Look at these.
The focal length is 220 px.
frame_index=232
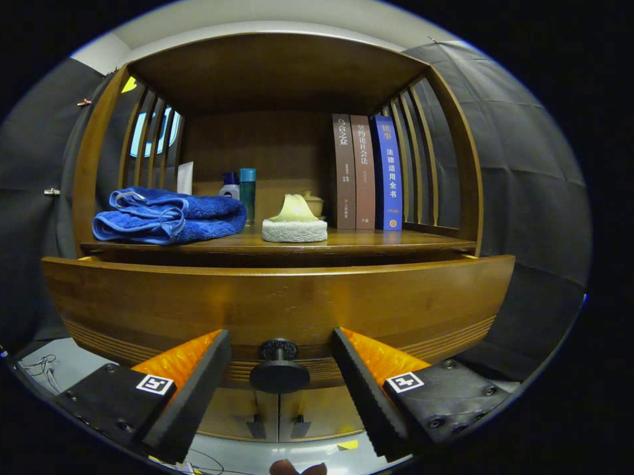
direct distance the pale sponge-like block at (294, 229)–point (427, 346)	19 cm
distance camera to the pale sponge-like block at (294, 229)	22 cm
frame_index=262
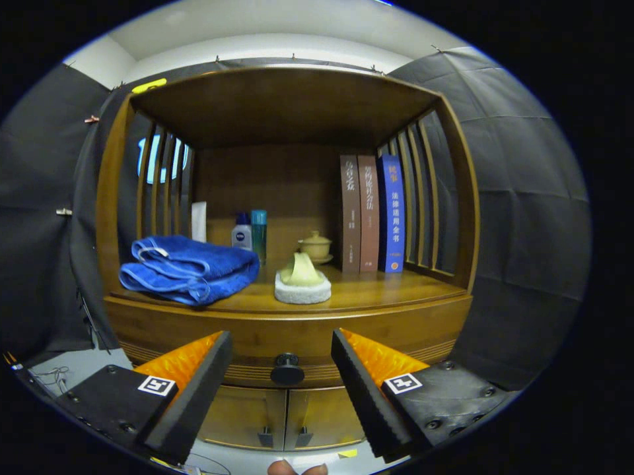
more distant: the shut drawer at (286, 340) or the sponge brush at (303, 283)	The sponge brush
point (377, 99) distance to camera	31 cm
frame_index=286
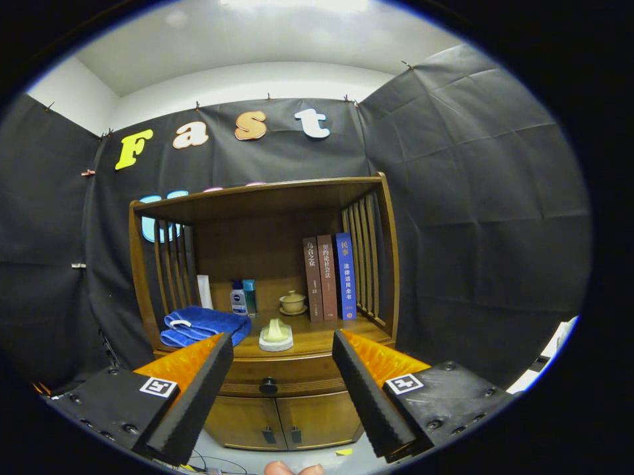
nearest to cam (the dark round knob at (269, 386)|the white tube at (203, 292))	The dark round knob
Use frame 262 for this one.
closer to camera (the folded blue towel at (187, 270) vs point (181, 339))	Point (181, 339)
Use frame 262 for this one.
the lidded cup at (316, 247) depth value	48 cm
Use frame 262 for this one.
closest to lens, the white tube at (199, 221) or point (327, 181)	The white tube at (199, 221)
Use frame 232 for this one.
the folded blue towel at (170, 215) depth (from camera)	19 cm
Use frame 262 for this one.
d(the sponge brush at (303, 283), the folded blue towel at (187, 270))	15 cm
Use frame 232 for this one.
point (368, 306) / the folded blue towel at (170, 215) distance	21 cm
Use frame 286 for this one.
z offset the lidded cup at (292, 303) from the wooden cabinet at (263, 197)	16 cm
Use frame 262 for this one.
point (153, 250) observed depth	25 cm
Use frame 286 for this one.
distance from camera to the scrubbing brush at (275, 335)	40 cm
